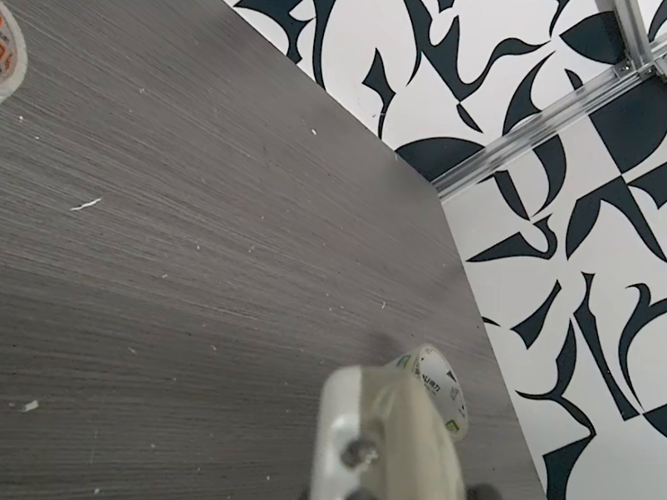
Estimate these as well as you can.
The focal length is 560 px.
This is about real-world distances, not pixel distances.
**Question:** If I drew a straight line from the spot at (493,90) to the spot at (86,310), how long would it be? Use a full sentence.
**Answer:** Measured in 3D, the distance from the spot at (493,90) to the spot at (86,310) is 760 millimetres.

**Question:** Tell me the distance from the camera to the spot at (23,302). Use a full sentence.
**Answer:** The spot at (23,302) lies at roughly 291 millimetres from the camera.

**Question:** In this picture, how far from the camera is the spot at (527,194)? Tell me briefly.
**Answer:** The spot at (527,194) is at a depth of 963 millimetres.

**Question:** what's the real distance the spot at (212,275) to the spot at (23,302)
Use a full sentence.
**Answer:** The segment joining the spot at (212,275) and the spot at (23,302) has a length of 136 millimetres.

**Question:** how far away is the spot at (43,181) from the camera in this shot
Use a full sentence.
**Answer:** Relative to the camera, the spot at (43,181) sits at a depth of 329 millimetres.

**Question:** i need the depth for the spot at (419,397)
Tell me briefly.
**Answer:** The camera depth at the spot at (419,397) is 81 millimetres.

